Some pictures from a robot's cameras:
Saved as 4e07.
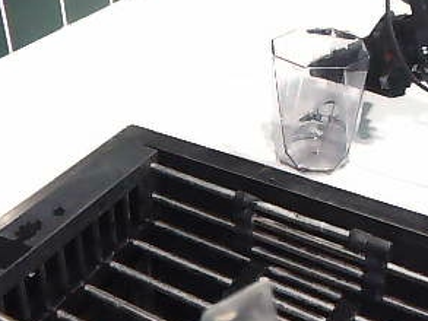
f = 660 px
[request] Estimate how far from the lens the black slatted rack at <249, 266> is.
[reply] 555 millimetres.
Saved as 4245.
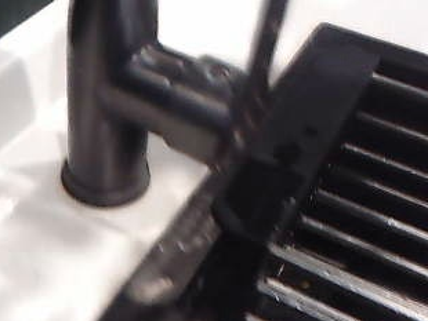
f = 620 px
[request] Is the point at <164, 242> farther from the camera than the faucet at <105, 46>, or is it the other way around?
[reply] The point at <164, 242>.
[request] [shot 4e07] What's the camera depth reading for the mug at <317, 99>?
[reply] 526 millimetres.
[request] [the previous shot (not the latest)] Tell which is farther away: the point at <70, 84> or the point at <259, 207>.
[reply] The point at <70, 84>.
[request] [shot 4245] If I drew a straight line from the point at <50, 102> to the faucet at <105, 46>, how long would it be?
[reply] 120 millimetres.
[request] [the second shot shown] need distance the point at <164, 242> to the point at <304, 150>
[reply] 110 millimetres.
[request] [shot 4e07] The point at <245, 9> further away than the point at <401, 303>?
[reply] Yes.
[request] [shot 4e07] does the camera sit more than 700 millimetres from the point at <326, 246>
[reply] No.
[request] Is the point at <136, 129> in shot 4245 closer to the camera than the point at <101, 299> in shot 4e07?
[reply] Yes.
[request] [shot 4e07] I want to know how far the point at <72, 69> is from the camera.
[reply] 697 millimetres.
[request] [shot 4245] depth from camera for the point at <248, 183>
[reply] 340 millimetres.
